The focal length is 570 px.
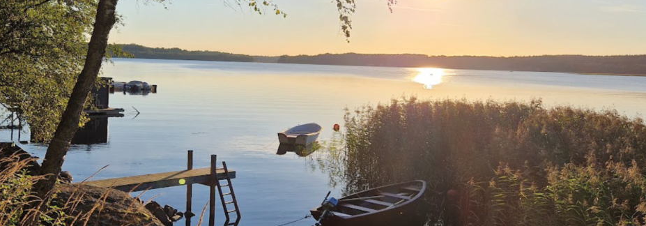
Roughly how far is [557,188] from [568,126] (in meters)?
7.70

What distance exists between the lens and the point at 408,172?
2519 centimetres

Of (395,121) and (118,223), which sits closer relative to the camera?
(118,223)

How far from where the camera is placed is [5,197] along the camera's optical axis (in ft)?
24.7

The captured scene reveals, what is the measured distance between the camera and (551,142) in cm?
2040

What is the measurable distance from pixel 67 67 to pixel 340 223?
38.3 feet

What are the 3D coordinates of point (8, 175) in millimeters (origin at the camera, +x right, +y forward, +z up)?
(-3307, 5964, -655)

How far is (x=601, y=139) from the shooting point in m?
20.1

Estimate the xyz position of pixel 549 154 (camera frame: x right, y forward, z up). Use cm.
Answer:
(748, 1908, -137)

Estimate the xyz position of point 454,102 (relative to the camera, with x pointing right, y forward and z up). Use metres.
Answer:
(6.33, 27.66, 0.52)

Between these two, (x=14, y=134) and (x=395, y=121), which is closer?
(x=395, y=121)

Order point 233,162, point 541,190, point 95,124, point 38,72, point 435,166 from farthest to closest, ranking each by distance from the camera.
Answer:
point 95,124 > point 233,162 > point 435,166 > point 38,72 > point 541,190

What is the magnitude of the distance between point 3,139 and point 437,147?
109 ft

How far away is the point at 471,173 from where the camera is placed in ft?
68.4

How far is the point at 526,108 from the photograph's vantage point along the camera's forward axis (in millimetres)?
26182

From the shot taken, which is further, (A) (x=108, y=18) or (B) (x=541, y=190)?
(B) (x=541, y=190)

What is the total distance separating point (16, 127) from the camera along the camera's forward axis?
47217 mm

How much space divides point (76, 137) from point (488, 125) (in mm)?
35318

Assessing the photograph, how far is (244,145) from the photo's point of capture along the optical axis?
44.9 metres

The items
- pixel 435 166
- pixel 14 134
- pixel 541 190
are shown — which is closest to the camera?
pixel 541 190

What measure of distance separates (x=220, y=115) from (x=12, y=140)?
1050 inches

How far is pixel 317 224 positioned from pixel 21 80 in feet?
38.5

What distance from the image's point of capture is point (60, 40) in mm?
20084
